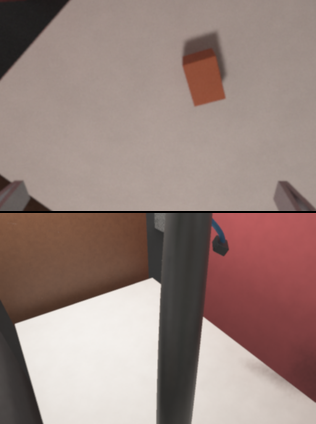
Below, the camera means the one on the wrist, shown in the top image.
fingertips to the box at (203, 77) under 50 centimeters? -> Yes
